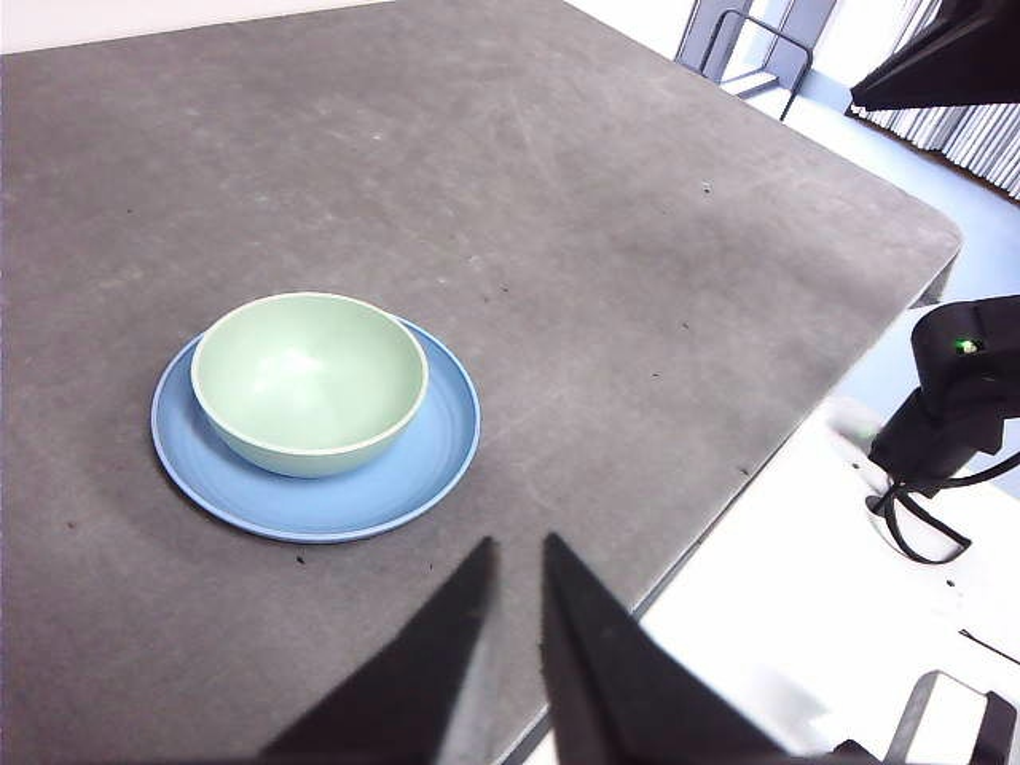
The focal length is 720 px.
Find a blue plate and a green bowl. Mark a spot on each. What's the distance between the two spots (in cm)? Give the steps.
Blue plate: pixel (359, 502), depth ≈ 44.4 cm
Green bowl: pixel (309, 381), depth ≈ 50.6 cm
Gap in the image plane ≈ 8.9 cm
Depth gap = 50.6 - 44.4 = 6.2 cm
Straight-line distance = √(gap in the image plane² + depth gap²) = √(8.9² + 6.2²) = 10.8 cm
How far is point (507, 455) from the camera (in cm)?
50.2
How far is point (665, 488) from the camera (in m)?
0.512
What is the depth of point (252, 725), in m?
0.350
